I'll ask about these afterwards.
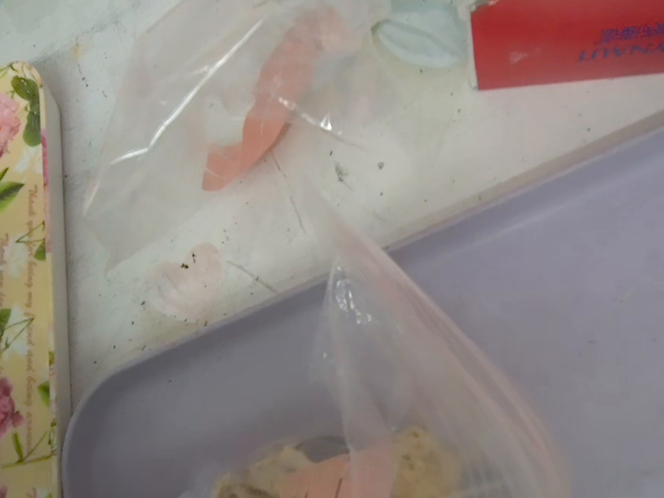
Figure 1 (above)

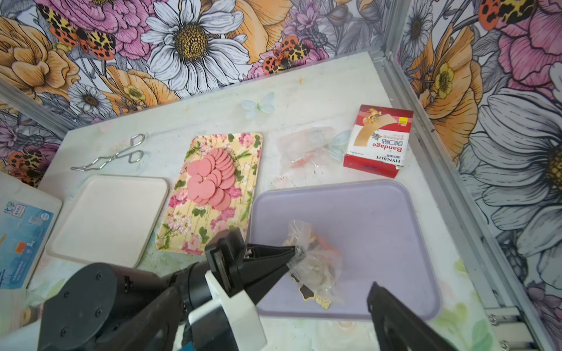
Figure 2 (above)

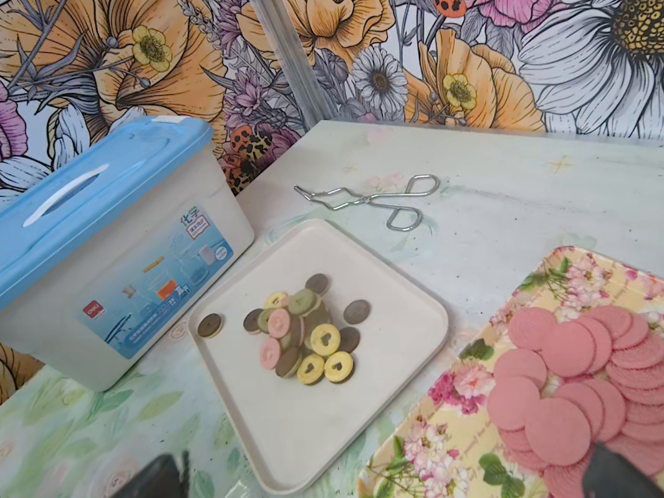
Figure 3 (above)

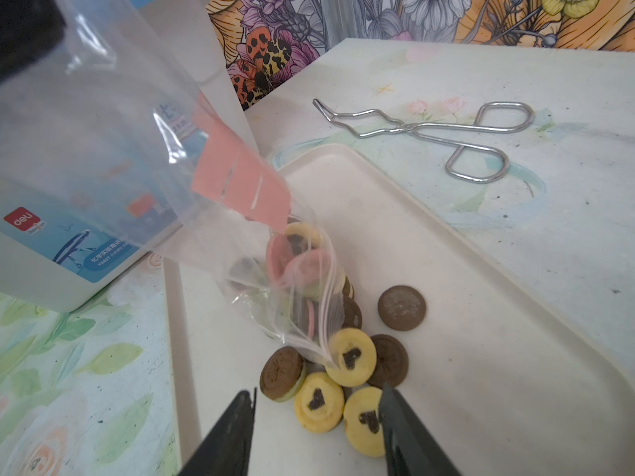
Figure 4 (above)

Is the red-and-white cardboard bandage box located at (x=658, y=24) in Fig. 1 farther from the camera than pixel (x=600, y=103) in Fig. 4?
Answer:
no
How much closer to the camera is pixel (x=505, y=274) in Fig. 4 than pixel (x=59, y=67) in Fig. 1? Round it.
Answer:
13 centimetres
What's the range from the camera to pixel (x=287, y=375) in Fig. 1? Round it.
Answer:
19 centimetres
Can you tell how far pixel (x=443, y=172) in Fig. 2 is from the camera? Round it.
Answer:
41 centimetres
